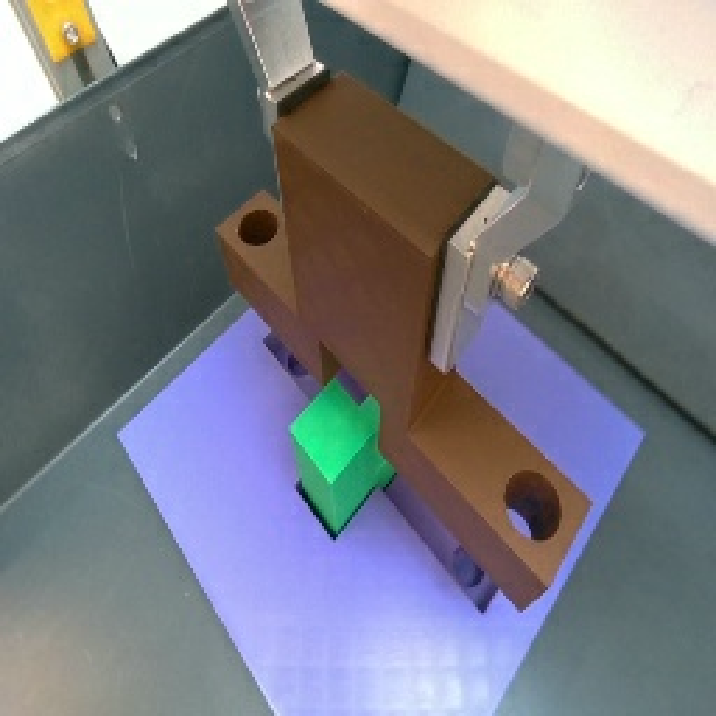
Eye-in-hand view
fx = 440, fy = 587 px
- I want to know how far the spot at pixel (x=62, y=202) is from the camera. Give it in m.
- 0.269m
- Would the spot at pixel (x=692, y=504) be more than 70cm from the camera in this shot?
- Nope
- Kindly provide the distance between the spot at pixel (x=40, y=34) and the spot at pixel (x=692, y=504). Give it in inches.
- 19.5in
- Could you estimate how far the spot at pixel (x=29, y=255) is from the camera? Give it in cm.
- 26.4cm
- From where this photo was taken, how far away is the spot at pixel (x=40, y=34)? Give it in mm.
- 282mm
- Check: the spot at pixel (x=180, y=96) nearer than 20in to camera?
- Yep
